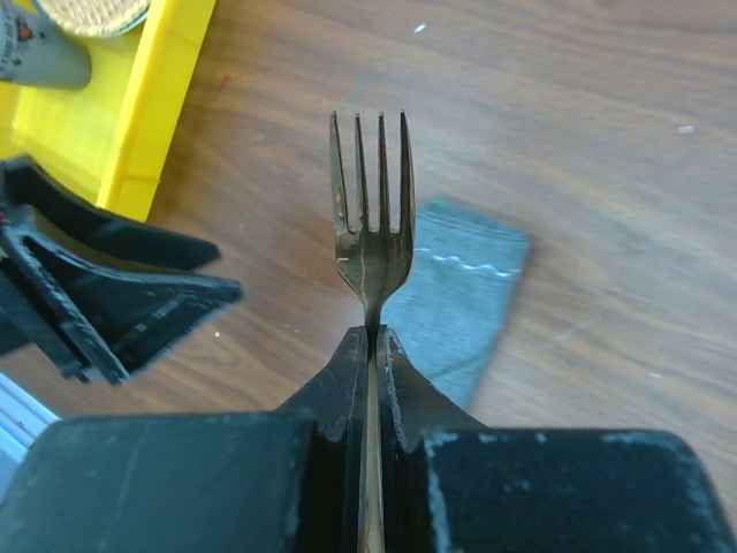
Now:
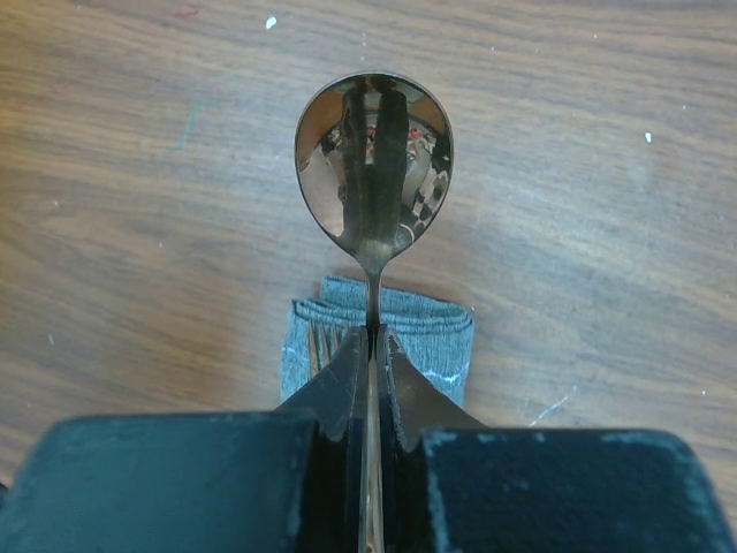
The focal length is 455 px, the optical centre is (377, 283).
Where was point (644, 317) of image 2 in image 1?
[661, 268]
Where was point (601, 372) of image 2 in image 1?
[620, 306]
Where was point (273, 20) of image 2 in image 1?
[423, 26]
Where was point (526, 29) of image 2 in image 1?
[601, 42]
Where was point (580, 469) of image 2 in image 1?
on the gripper
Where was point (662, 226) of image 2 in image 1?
[687, 199]
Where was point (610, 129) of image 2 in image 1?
[656, 120]
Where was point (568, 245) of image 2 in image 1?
[608, 205]
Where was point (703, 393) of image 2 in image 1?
[702, 336]
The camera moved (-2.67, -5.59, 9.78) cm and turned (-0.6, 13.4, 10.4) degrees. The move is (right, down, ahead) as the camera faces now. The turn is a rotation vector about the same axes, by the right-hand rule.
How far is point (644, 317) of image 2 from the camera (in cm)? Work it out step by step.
In image 1: (661, 268)
Lens distortion: small
Corrected for the turn = (661, 268) rotated by (0.6, -13.4, -10.4) degrees = (524, 228)
Parallax in x = 524 - 644 = -120 px
Pixels from centre = 524 - 377 = 147 px
Depth = (focal length * move right - pixels from centre * move ahead) / parallax = (455 * (-2.67) - 147 * 9.78) / (-120) = (-1214.85 - 1437.66) / (-120) = -2652.51 / (-120) = 22.1 cm
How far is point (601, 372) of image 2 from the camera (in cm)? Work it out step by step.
In image 1: (620, 306)
Lens distortion: small
Corrected for the turn = (620, 306) rotated by (0.6, -13.4, -10.4) degrees = (497, 268)
Parallax in x = 497 - 601 = -104 px
Pixels from centre = 497 - 377 = 120 px
Depth = (focal length * move right - pixels from centre * move ahead) / parallax = (455 * (-2.67) - 120 * 9.78) / (-104) = (-1214.85 - 1173.6) / (-104) = -2388.45 / (-104) = 23.0 cm
